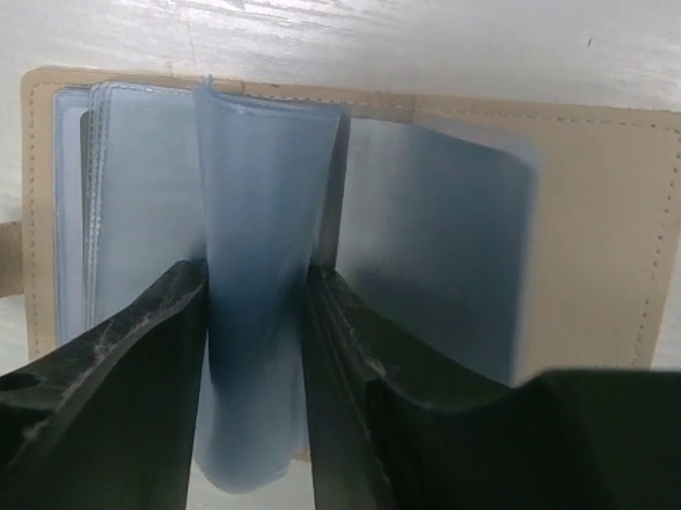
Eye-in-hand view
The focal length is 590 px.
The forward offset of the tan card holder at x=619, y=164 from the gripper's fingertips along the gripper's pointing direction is 0.8 in.
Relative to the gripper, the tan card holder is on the right.
